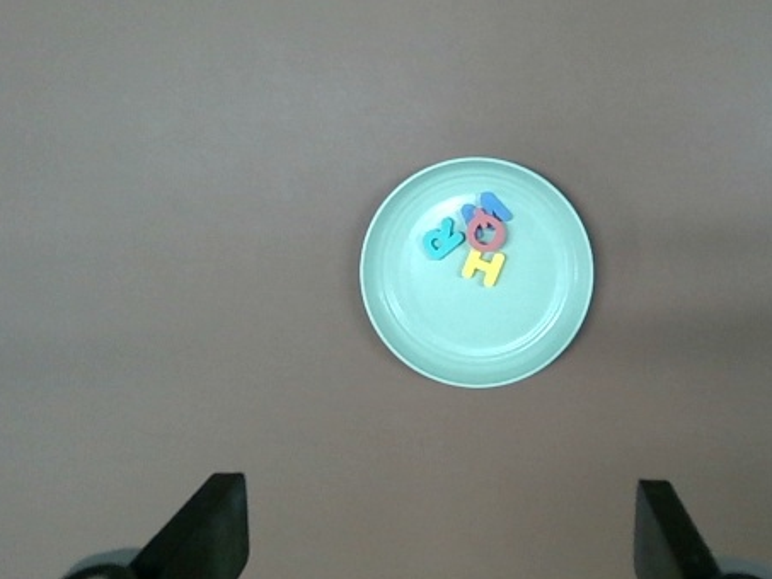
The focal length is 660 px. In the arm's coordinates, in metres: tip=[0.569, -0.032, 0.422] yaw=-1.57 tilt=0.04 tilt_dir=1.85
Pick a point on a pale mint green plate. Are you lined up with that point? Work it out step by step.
Pale mint green plate: pixel (466, 332)
Where the gripper would land: (493, 285)
Offset right in the image ≈ -0.026 m
Offset up in the image ≈ -0.043 m
Image right, in the arm's axes = (cos(yaw), sin(yaw)) = (cos(-1.57), sin(-1.57)) = (0.001, -1.000)
Image up, in the arm's axes = (-sin(yaw), cos(yaw)) = (1.000, 0.001)
Move = offset right · image right + offset up · image up = -0.026 · (0.001, -1.000) + (-0.043) · (1.000, 0.001) = (-0.043, 0.026) m
New position = tip + move = (0.569, -0.032) + (-0.043, 0.026) = (0.526, -0.006) m
Distance to move = √((-0.043)² + 0.026²) = 0.050 m
Lined up (within 0.02 m)? 0.050 ≥ 0.02, so no
